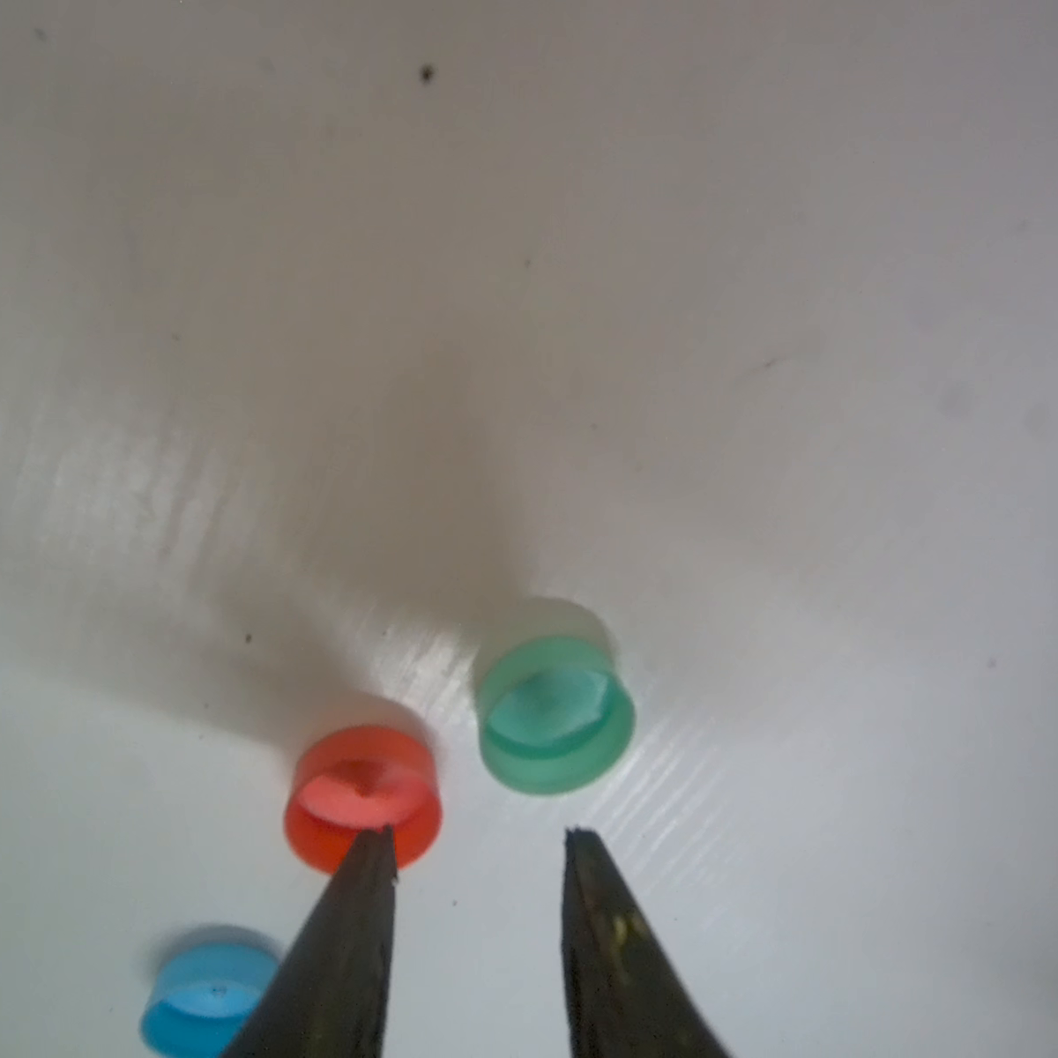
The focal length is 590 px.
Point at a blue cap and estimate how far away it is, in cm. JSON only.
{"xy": [208, 986], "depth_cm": 11.6}
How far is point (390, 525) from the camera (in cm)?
8.7
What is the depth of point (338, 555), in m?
0.088
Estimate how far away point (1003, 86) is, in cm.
7.4
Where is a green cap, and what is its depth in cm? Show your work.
Pixel: (555, 707)
Edges: (480, 720), (634, 709)
Size in pixels = sqrt((634 - 480)**2 + (720 - 709)**2) = 154 px
Actual size ~ 2.7 cm
Distance from the camera = focal length * actual size / size in pixels = 590 * 2.7 / 154 = 10.3 cm
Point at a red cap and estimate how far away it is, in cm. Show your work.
Pixel: (367, 769)
Edges: (287, 804), (436, 791)
Size in pixels = sqrt((436 - 287)**2 + (804 - 791)**2) = 150 px
Actual size ~ 2.5 cm
Distance from the camera = focal length * actual size / size in pixels = 590 * 2.5 / 150 = 9.8 cm
